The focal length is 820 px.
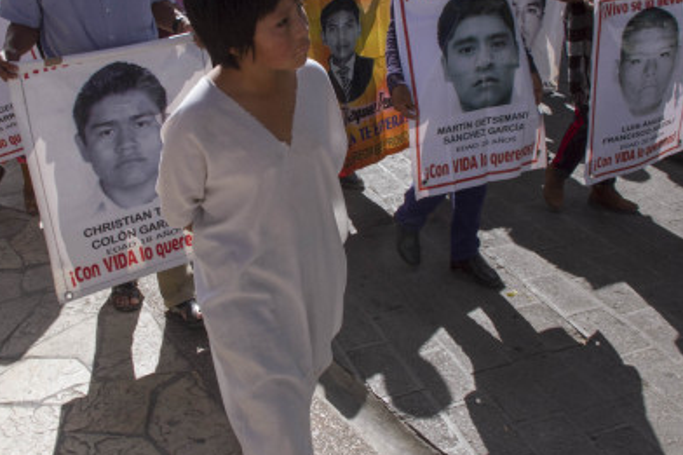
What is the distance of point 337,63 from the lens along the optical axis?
4.60 metres

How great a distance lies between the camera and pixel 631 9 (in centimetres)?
414

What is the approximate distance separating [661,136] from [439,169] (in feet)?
4.64

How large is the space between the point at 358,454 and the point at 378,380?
0.46 meters

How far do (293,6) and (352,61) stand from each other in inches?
102

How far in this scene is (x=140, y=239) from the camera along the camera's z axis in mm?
3583

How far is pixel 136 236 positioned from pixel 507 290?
1806 mm

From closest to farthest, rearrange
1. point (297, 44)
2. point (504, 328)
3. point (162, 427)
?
point (297, 44) → point (162, 427) → point (504, 328)

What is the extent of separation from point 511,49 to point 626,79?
0.77 metres

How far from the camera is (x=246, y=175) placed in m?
2.14

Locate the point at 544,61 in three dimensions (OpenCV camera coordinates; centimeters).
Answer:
(157, -129, 635)

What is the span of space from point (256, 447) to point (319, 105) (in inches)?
39.0

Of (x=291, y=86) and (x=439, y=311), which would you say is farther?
(x=439, y=311)

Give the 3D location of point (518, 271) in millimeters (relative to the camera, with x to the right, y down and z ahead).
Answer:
(908, 223, 4241)

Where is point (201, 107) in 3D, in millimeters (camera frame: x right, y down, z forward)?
(-366, -313, 2107)

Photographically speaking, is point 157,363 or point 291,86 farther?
point 157,363

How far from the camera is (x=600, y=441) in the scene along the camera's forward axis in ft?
9.82

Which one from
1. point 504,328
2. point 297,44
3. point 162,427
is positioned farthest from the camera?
point 504,328

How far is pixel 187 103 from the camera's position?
6.98 ft

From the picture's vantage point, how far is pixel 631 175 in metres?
5.37

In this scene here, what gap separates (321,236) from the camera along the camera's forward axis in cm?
232

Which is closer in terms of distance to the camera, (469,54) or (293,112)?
(293,112)

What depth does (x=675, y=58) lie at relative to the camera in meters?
4.37
